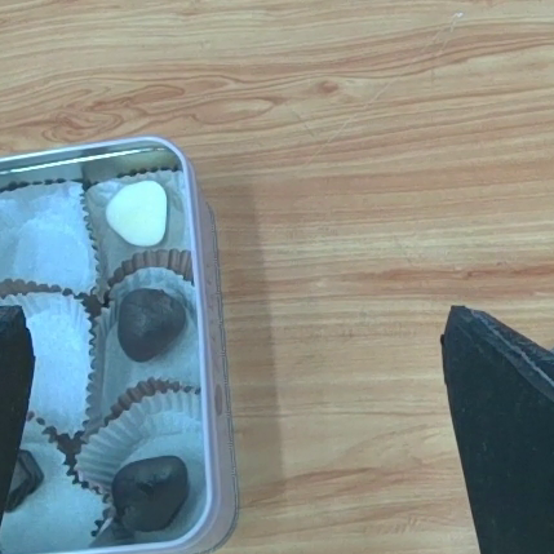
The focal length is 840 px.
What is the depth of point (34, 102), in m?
0.48
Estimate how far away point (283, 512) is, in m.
0.37
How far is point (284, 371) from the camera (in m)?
0.39
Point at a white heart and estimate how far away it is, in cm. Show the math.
Position in the image: (137, 211)
Opposite edges: (137, 182), (137, 246)
Apparent span = 246 - 182 = 64 px
Actual span ≈ 3.3 cm
Distance = focal length * actual span / apparent span = 840 * 3.3 / 64 = 43.3 cm
